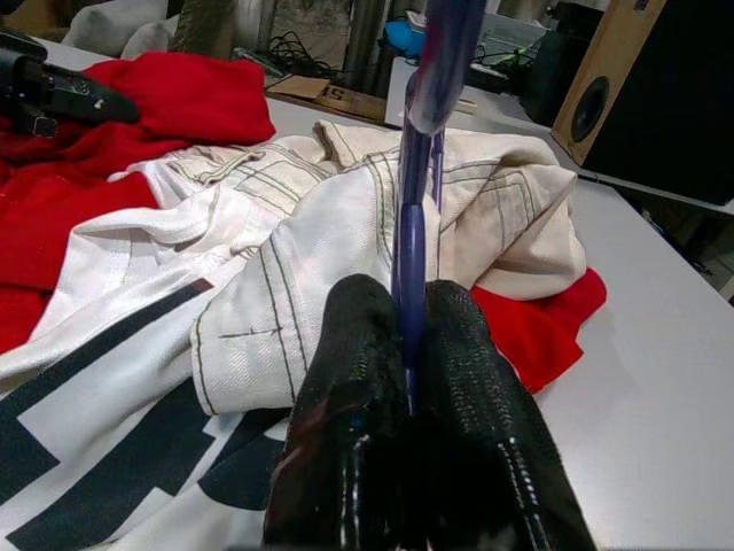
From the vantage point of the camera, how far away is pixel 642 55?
2.225 ft

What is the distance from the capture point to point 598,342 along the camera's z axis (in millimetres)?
370

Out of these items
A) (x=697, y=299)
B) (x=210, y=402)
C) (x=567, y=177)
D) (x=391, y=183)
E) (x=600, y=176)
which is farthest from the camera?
(x=600, y=176)

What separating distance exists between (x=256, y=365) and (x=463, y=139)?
19.6 cm

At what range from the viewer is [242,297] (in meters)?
0.170

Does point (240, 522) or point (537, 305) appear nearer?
point (240, 522)

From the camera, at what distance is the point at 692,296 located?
0.484 metres

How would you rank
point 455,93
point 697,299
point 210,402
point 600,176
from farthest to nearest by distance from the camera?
point 600,176
point 697,299
point 210,402
point 455,93

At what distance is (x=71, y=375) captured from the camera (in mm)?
168

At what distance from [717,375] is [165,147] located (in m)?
0.481

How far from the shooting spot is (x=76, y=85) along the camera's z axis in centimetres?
31.8

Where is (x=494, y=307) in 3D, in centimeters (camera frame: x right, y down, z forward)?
(8.5, 2.3, 31.6)

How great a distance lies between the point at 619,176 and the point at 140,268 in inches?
31.15

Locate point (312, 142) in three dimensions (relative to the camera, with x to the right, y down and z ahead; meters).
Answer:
(-0.045, -0.105, 0.372)

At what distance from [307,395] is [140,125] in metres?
0.373

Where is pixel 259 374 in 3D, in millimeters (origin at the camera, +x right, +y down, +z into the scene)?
(-36, 33, 154)

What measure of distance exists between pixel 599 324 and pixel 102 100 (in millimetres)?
426

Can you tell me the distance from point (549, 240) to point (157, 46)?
1357 mm

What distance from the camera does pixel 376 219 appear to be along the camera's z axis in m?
0.192

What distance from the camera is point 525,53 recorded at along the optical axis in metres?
1.179

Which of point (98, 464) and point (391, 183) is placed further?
point (391, 183)

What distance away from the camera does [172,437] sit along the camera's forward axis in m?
0.180

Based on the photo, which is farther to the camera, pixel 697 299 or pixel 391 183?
pixel 697 299
